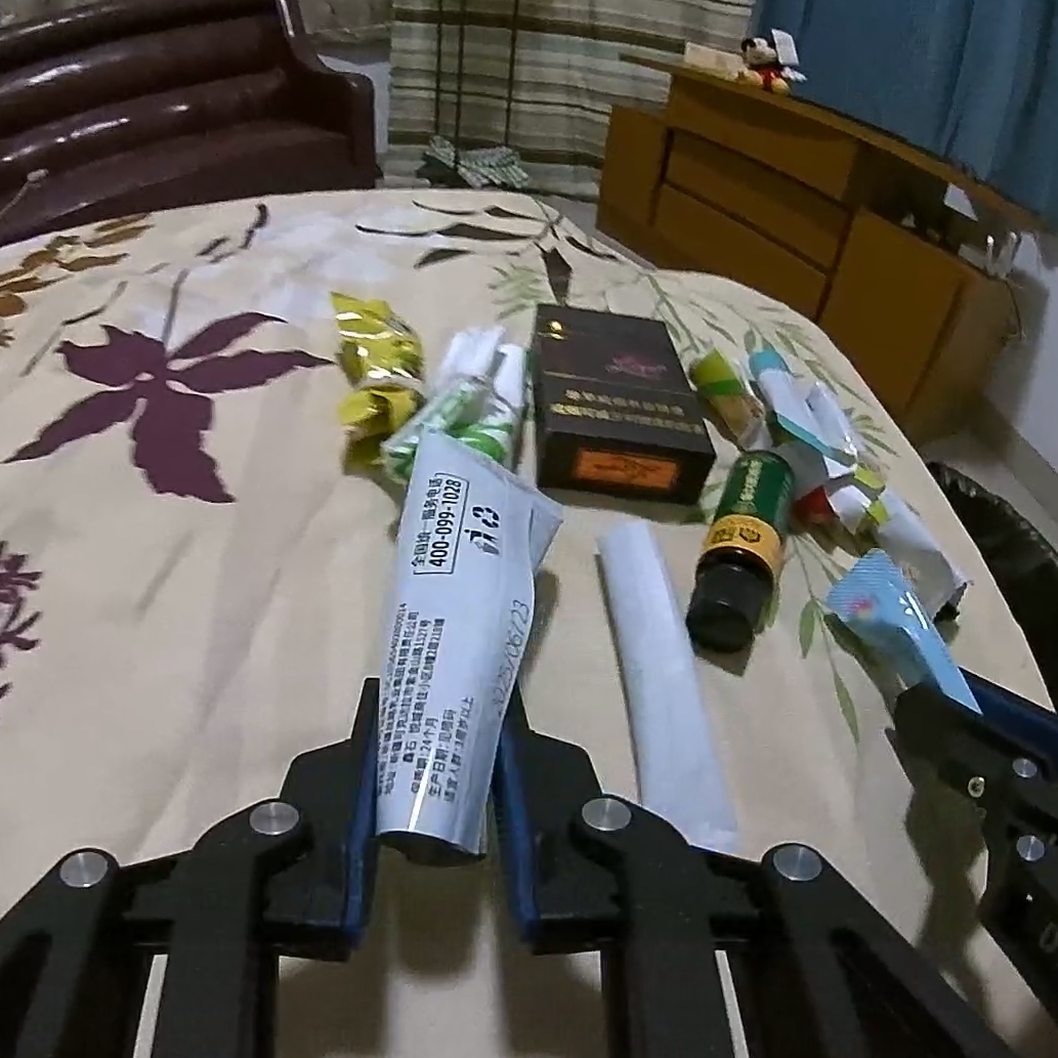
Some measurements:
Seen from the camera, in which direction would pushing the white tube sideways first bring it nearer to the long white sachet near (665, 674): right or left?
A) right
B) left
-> A
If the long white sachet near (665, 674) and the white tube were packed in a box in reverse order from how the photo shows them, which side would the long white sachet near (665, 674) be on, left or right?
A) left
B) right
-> A
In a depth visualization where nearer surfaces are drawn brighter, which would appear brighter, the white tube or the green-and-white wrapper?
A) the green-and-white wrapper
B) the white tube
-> B
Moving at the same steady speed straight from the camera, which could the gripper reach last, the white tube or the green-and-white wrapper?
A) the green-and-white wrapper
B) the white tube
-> A
